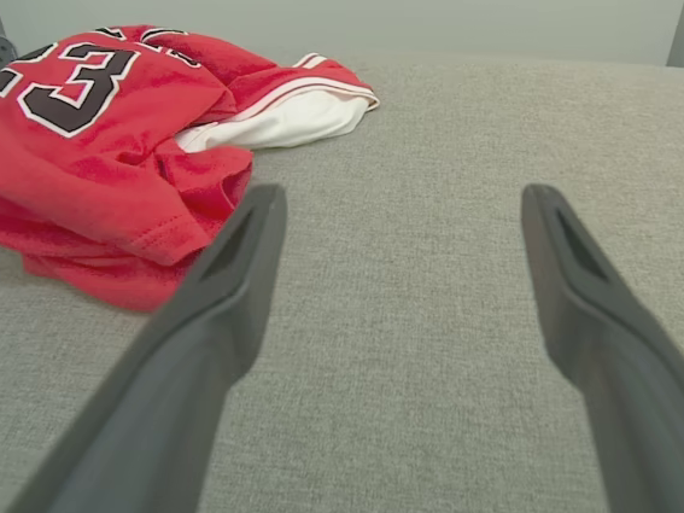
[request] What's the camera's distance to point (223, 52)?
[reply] 39.4 cm
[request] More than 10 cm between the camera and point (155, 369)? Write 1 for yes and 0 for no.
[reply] 0
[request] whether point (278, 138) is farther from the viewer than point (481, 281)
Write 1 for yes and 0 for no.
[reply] 1
